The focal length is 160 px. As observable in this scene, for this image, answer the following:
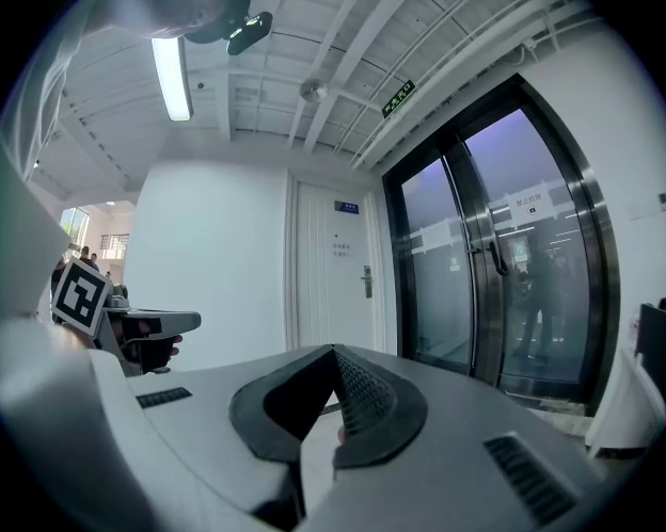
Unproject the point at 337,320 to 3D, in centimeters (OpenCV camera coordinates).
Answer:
(4.5, 51.0, 146.2)

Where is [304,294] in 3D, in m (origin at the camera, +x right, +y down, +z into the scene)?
(-0.244, 0.249, 1.368)

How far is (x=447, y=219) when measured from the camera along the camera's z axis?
1.27 m

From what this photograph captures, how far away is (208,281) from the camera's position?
1.02m

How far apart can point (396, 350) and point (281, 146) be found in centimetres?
253.9

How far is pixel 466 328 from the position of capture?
3.521ft

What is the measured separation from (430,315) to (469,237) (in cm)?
82.4

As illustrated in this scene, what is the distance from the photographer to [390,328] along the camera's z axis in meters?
1.64

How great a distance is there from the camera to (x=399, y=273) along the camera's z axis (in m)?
1.72

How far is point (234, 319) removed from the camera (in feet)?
3.49

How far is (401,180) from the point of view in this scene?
1.74 meters

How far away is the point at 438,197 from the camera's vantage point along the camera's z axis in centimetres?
134.2

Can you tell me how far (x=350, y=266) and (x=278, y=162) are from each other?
1.25 meters

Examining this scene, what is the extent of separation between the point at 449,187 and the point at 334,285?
4.642ft

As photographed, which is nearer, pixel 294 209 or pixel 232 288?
pixel 232 288

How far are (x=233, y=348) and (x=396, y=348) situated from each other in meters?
1.62

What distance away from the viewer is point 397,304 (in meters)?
1.70

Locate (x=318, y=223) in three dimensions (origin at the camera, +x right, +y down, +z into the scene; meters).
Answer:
(-0.137, -0.408, 1.505)

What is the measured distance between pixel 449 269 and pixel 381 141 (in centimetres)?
145.8

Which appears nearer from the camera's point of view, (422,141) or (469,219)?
(469,219)
